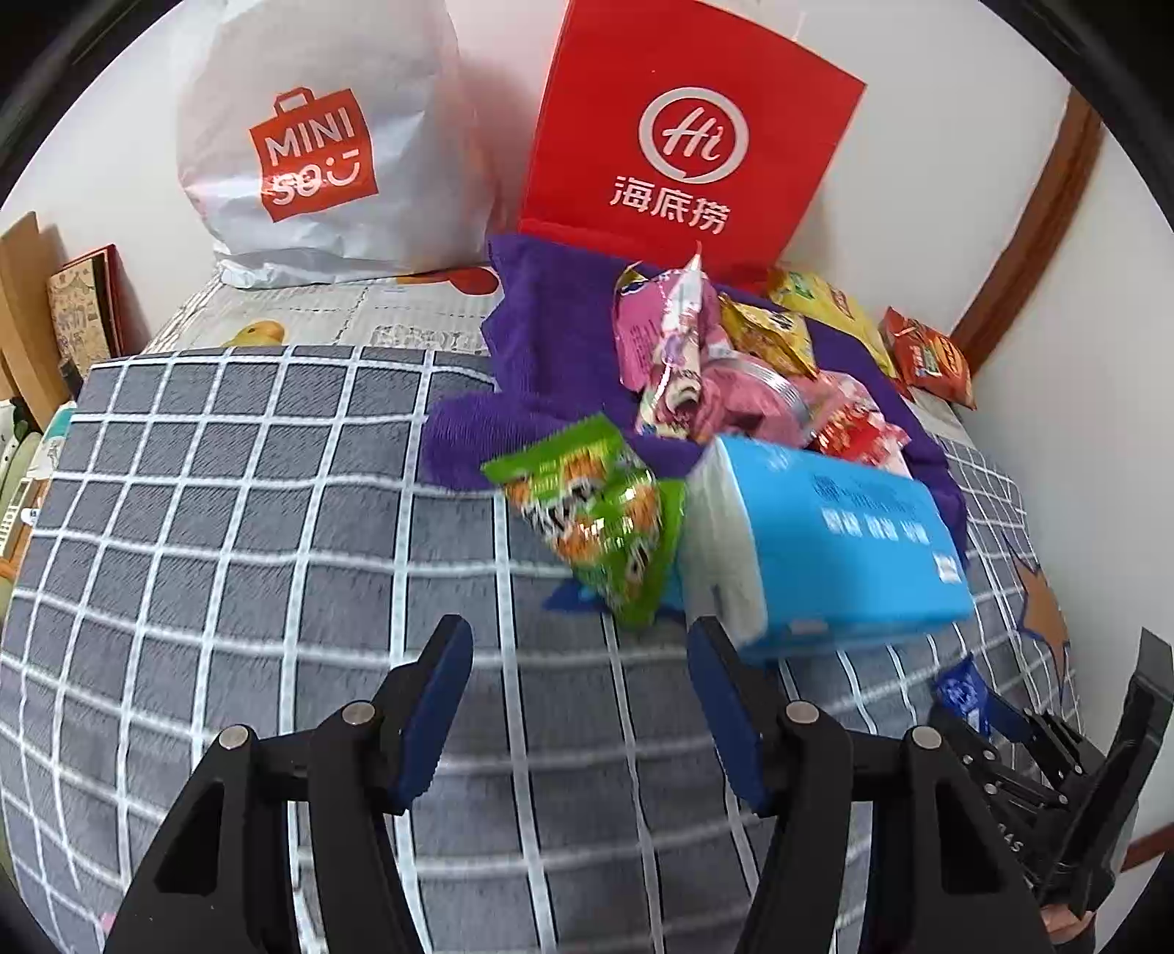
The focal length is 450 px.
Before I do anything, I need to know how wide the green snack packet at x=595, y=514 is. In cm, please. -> 5.0 cm
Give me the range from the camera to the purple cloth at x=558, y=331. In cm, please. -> 25.5 cm
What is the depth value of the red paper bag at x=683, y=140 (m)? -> 0.245 m
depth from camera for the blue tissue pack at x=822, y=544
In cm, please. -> 15.6 cm
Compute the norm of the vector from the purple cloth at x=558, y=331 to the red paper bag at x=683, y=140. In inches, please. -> 7.5 in
